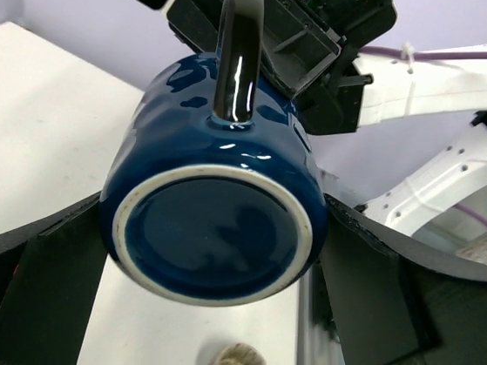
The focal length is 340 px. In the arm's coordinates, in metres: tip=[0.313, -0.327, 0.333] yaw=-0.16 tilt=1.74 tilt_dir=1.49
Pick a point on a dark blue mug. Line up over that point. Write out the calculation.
Dark blue mug: at (213, 212)
Spot straight below the gripper: (213, 198)
Error right in the picture: about -0.009 m
Error up in the picture: about -0.029 m
Picture right, in the arm's axes = (cos(yaw), sin(yaw)) = (cos(-0.16), sin(-0.16)) = (0.987, -0.159)
Picture up, in the arm's axes = (-sin(yaw), cos(yaw)) = (0.159, 0.987)
Move = error right * picture right + error up * picture up = -0.009 * (0.987, -0.159) + (-0.029) * (0.159, 0.987) = (-0.013, -0.027) m
Goal = tip + move = (0.313, -0.327) + (-0.013, -0.027) = (0.300, -0.354) m
Distance to move = sqrt((-0.013)^2 + (-0.027)^2) = 0.030 m
Lined up to begin with (within 0.02 m)? 0.030 >= 0.02, so no
